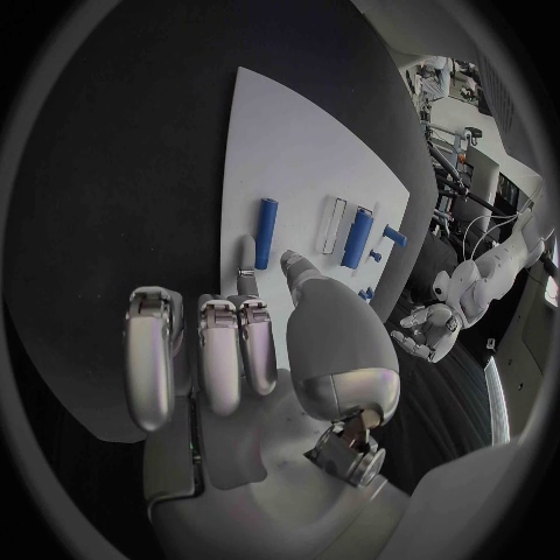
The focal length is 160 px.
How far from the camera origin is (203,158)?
0.10 m

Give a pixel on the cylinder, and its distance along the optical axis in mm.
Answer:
[265, 231], 127 mm

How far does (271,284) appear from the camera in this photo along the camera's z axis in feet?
0.57

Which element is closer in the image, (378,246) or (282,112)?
(282,112)

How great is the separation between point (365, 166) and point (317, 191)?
90 mm

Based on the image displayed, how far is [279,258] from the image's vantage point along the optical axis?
164mm

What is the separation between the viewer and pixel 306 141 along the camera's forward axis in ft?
0.40

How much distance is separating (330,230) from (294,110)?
0.11 metres

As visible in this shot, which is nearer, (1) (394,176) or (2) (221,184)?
(2) (221,184)

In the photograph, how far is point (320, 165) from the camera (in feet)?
0.46

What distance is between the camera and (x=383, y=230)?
0.800ft

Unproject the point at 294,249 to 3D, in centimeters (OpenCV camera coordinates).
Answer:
(2.0, -2.7, 16.9)

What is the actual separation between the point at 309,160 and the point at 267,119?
0.05 metres

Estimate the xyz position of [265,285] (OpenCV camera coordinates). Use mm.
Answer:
(-12, 5, 169)

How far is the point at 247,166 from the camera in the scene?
10.9cm

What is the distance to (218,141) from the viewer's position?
0.310ft

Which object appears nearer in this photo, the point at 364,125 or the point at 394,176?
the point at 364,125

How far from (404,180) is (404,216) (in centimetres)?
9.3
